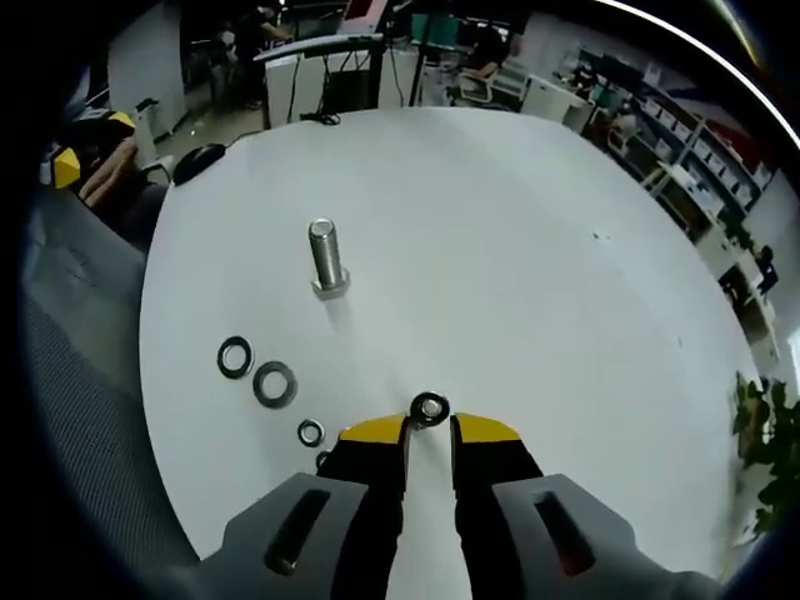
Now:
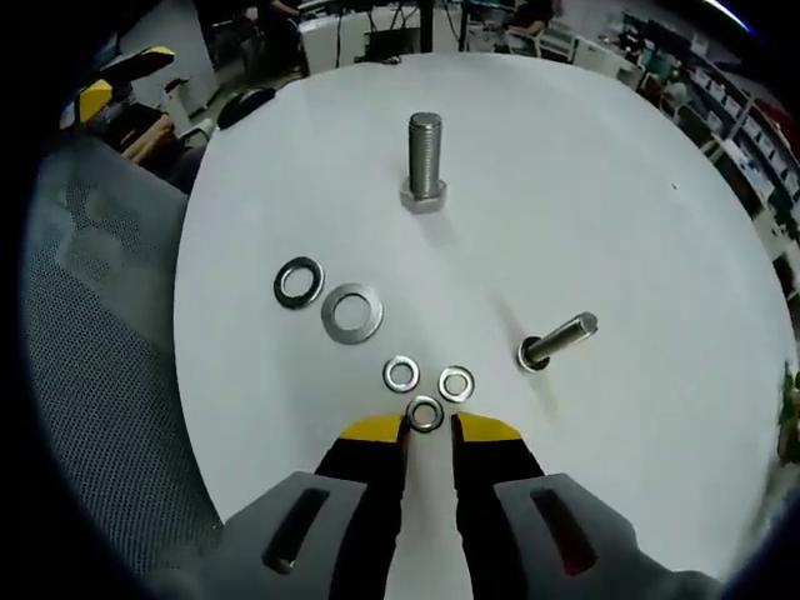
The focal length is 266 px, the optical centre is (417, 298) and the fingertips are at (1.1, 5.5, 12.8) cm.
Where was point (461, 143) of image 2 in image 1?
[387, 207]
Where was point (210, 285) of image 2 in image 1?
[169, 351]
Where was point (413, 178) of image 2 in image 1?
[319, 272]
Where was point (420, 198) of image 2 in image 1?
[327, 288]
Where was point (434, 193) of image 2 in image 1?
[338, 283]
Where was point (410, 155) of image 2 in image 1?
[314, 256]
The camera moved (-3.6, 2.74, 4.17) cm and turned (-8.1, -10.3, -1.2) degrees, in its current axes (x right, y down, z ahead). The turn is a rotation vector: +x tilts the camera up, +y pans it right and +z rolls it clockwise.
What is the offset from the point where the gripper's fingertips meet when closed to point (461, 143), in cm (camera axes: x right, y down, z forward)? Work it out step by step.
In image 1: (387, 207)
Lens distortion: too large to triangulate
Depth ≈ 21.3 cm
Right of the camera ≈ 4.0 cm
Down from the camera ≈ -14.4 cm
Offset = (right, down, depth) - fingertips = (4.0, -14.4, 21.3) - (1.1, 5.5, 12.8) = (2.9, -19.9, 8.5) cm
If I closed now, would that point be between the fingertips? no
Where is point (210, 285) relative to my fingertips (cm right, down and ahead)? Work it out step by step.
In image 1: (169, 351)
Lens distortion: too large to triangulate
Depth ≈ 15.7 cm
Right of the camera ≈ -15.8 cm
Down from the camera ≈ -1.0 cm
Offset = (right, down, depth) - fingertips = (-15.8, -1.0, 15.7) - (1.1, 5.5, 12.8) = (-16.9, -6.5, 2.9) cm
If I closed now, would that point be between the fingertips? no
